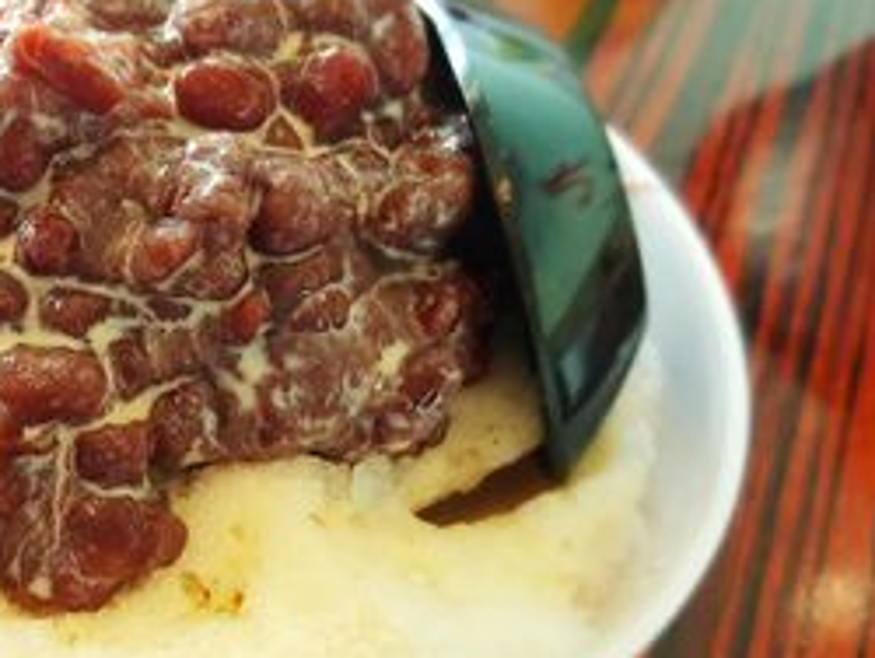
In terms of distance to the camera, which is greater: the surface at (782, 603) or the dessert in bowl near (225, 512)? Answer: surface at (782, 603)
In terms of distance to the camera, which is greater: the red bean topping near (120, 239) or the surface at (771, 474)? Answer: surface at (771, 474)
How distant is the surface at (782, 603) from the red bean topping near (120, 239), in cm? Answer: 11.7
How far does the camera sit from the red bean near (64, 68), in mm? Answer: 213
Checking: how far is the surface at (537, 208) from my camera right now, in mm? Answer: 224
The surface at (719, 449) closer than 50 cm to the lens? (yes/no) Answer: Yes.
